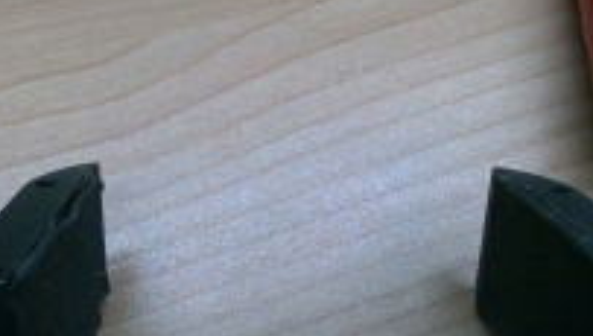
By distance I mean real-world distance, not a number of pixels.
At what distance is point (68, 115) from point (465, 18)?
0.288 feet

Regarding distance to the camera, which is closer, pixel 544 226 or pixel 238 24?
pixel 544 226

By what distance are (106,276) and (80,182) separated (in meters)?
0.026

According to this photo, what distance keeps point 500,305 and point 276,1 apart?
8.2cm

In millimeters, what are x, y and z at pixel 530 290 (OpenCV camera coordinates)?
(30, 16, 84)

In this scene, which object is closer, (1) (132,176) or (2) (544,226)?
(2) (544,226)

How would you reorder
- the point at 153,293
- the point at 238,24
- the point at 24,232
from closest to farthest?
the point at 24,232, the point at 153,293, the point at 238,24

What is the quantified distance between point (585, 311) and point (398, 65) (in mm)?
73

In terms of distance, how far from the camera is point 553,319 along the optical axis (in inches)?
3.15

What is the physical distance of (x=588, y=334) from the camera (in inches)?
2.90

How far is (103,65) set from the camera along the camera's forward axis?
0.129 meters

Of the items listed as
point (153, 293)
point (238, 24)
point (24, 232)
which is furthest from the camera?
point (238, 24)

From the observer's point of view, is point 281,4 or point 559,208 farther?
point 281,4

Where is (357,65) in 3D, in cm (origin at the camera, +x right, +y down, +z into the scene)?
(1.2, -2.1, 13.4)

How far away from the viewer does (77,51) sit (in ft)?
0.426

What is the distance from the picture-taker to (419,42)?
139 mm

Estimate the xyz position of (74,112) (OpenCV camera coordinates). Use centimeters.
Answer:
(-4.4, -1.1, 12.2)

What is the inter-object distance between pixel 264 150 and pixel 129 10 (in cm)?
4.6

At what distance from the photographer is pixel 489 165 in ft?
0.410

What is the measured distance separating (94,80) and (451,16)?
0.258ft

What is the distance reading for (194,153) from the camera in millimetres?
120

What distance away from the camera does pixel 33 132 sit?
0.119m

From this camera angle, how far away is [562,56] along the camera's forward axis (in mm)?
141
